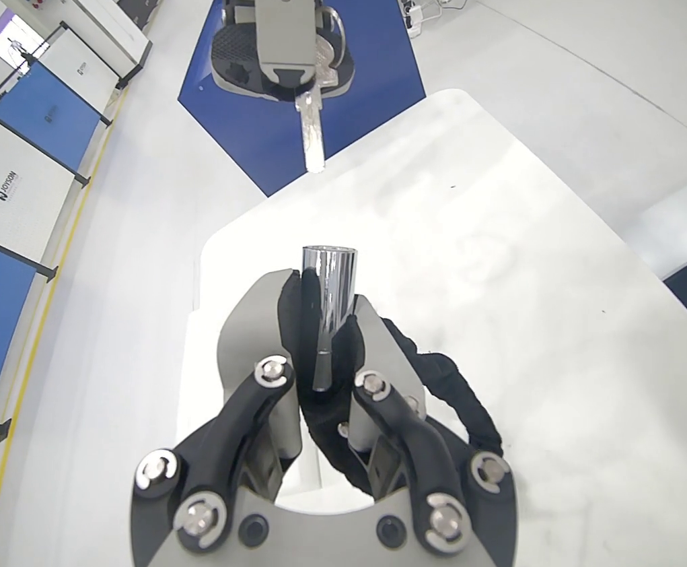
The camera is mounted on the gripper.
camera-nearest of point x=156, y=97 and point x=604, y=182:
point x=604, y=182
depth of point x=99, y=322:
202.0cm
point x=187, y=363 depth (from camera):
49.1cm
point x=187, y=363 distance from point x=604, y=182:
126.0cm
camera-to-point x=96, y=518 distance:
125.9cm
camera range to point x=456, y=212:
45.5cm
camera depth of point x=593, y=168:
105.3cm
